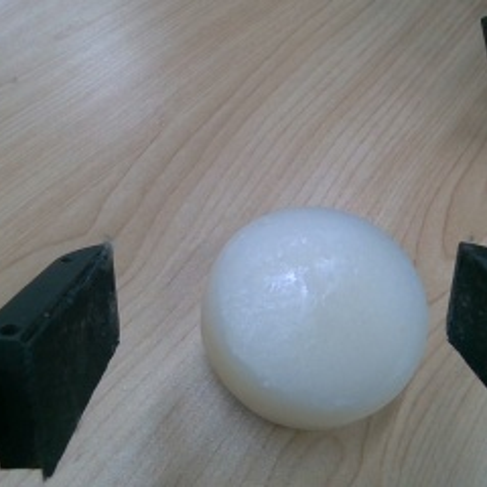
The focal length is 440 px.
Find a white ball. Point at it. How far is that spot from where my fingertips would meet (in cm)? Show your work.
Where the fingertips would meet: pixel (275, 273), depth ≈ 11.4 cm
White ball: pixel (317, 309), depth ≈ 11.8 cm
Forward = object depth - fingertip depth = 11.8 - 11.4 = 0.4 cm
Right of the fingertips ≈ 1.2 cm
Down from the fingertips ≈ 1.0 cm
Total distance = √(forward² + right² + down²) = √(0.4² + 1.2² + 1.0²) = 1.6 cm
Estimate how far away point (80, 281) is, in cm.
8.2
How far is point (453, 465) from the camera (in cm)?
13.3
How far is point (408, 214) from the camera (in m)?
0.179
